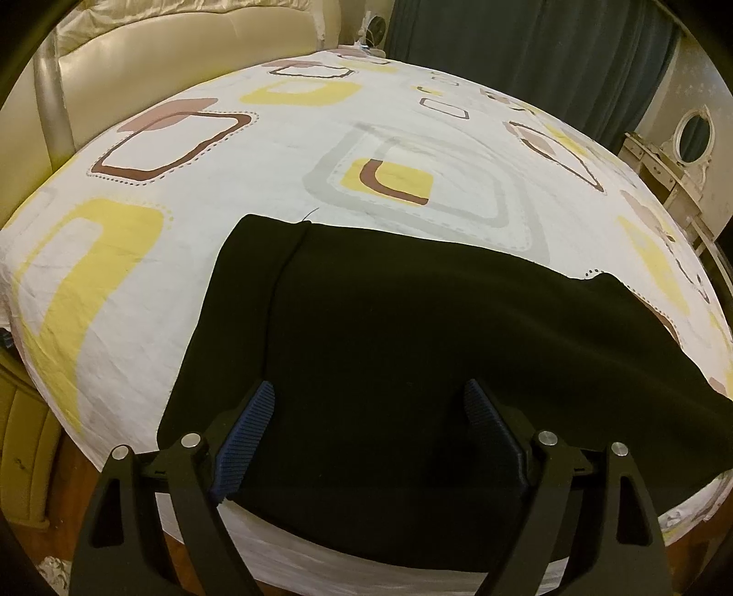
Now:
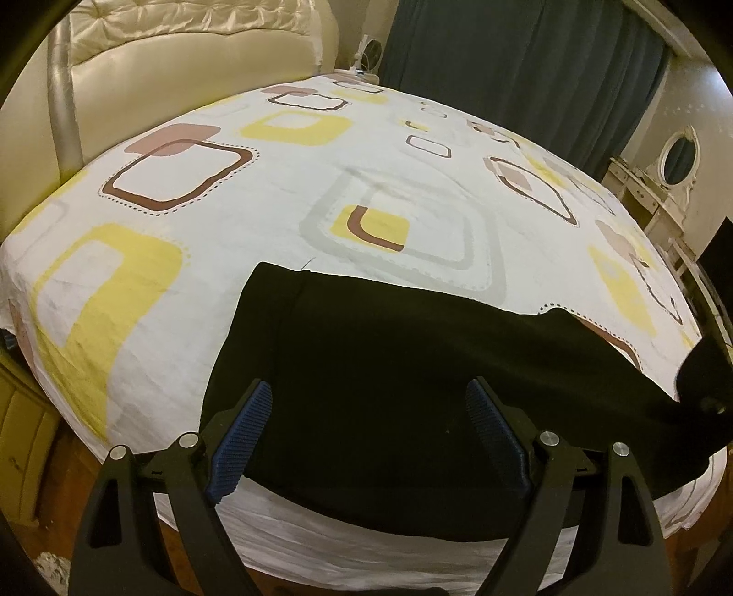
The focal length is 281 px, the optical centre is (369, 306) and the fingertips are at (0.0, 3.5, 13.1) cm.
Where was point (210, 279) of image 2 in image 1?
[193, 242]
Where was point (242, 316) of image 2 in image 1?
[221, 282]
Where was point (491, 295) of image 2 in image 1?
[534, 256]
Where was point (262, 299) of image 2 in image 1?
[246, 259]
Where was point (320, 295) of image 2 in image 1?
[324, 250]
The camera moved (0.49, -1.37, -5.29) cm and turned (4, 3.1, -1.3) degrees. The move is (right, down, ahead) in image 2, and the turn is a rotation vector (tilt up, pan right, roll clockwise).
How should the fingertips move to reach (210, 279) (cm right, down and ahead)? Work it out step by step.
Same point in image 1: (193, 242)
Lens distortion: too large to triangulate
Estimated depth ≈ 22.0 cm
Right of the camera ≈ -14.1 cm
Down from the camera ≈ -2.4 cm
Offset = (right, down, depth) - fingertips = (-14.1, -2.4, 22.0) - (0.0, 3.5, 13.1) = (-14.1, -5.9, 8.9) cm
Between the fingers? no
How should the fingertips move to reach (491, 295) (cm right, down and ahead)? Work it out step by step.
Same point in image 1: (534, 256)
Lens distortion: too large to triangulate
Estimated depth ≈ 28.0 cm
Right of the camera ≈ 13.0 cm
Down from the camera ≈ -1.1 cm
Offset = (right, down, depth) - fingertips = (13.0, -1.1, 28.0) - (0.0, 3.5, 13.1) = (13.0, -4.6, 14.9) cm
Between the fingers? no
